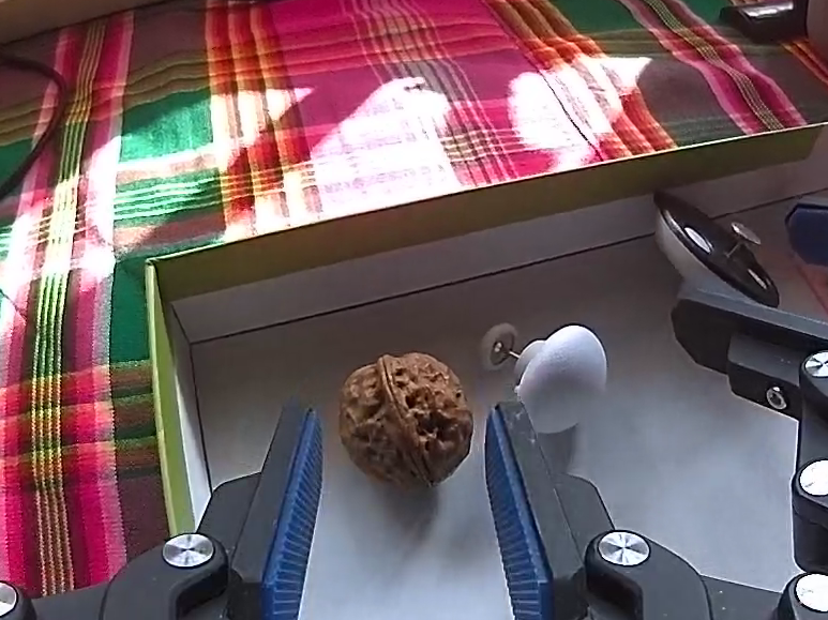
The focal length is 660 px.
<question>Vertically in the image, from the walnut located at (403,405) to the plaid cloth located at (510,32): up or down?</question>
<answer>Up</answer>
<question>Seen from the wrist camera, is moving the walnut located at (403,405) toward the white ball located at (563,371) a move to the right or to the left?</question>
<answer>Right</answer>
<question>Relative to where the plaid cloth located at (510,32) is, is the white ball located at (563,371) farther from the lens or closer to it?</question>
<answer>Closer</answer>
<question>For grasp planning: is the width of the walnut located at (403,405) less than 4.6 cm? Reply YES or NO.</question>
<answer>YES</answer>
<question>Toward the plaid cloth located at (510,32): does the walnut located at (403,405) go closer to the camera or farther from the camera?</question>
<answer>Farther</answer>
